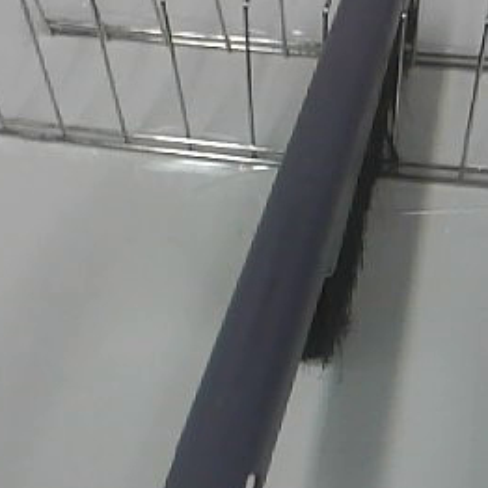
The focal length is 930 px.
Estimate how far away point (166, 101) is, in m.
0.54
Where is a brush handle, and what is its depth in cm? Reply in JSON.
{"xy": [235, 416], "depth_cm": 29.2}
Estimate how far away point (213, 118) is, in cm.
52.6
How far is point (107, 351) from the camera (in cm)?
45.4
